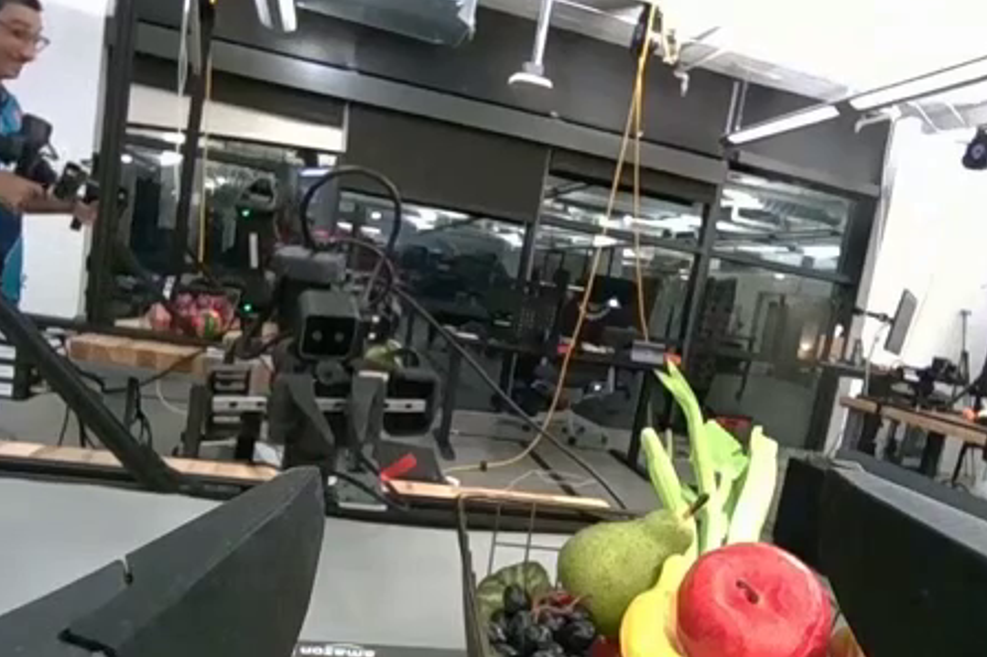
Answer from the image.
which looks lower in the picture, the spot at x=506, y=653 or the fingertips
the spot at x=506, y=653
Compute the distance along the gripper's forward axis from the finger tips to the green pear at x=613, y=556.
about 29.2 cm
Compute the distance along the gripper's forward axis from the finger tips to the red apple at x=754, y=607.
about 20.2 cm
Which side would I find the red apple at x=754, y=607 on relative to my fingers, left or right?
right
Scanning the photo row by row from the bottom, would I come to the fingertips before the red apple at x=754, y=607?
no
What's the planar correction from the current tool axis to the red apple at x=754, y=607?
10.8 cm to the right, 17.6 cm down
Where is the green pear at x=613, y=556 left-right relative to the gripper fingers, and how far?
4.9 cm to the right
